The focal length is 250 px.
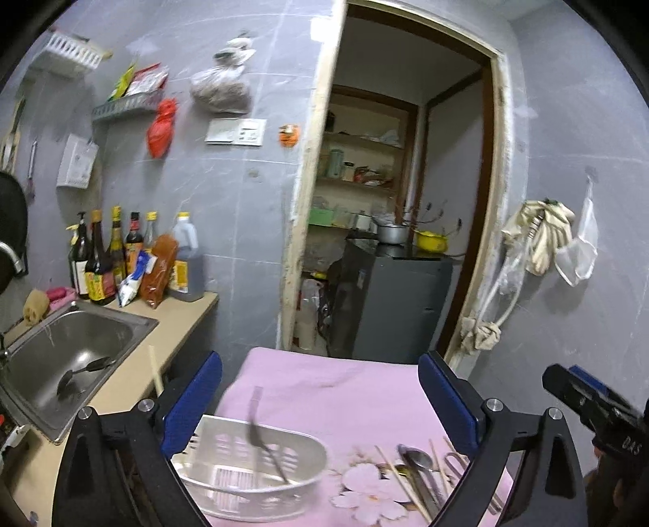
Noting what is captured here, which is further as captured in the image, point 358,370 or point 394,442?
point 358,370

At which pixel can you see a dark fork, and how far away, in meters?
(256, 439), 0.205 meters

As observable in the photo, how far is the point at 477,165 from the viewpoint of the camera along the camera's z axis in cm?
101.9

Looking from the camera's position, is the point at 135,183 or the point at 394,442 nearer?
the point at 394,442

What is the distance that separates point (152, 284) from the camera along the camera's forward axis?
573mm

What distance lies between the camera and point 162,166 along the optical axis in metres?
0.605

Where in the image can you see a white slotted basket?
[252, 474]

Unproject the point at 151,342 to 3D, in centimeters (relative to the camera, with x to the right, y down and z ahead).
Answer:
(-36.5, 13.0, 44.0)

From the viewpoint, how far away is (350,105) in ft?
5.639

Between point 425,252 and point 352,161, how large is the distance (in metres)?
1.068

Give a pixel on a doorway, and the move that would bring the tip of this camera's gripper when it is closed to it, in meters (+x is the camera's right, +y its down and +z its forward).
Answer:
(385, 243), offset (0.389, -0.266, 1.313)

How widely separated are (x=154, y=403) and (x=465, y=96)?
179.4 cm

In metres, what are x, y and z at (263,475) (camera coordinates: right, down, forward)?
(-0.068, 0.233, 0.229)

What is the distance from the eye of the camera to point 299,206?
702mm

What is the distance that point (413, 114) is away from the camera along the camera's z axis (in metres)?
1.628

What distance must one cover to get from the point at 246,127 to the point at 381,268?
82.6cm

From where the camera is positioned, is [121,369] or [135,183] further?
[135,183]

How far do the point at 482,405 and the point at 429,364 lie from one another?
33 millimetres

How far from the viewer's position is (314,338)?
184.2cm

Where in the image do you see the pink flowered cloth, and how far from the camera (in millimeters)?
(345, 389), 438 millimeters

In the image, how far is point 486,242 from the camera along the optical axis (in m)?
0.794

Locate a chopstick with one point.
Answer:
(156,371)

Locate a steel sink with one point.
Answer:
(69,357)
